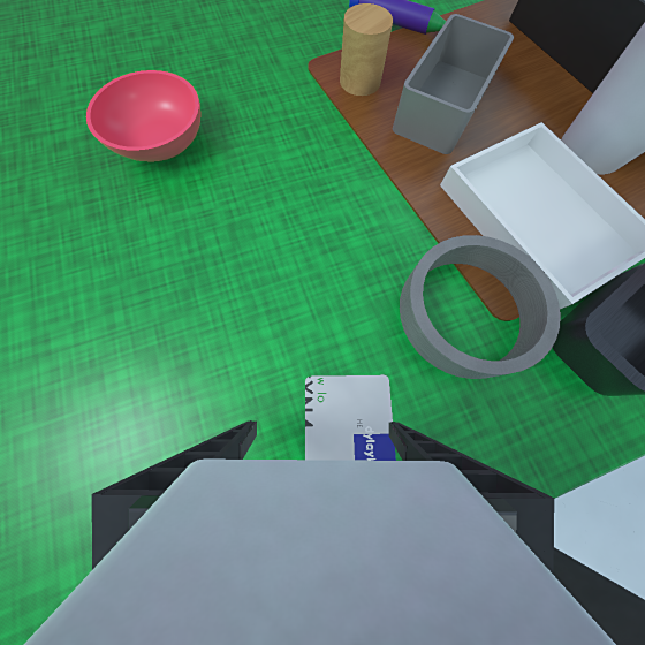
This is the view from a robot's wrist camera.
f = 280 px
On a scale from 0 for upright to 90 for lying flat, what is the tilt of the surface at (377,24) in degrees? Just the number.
90
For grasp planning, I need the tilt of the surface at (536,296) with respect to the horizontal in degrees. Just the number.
90
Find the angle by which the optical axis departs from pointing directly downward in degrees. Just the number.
17
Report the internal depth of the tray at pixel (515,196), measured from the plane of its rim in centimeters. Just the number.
1.6
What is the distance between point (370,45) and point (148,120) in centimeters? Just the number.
19.3
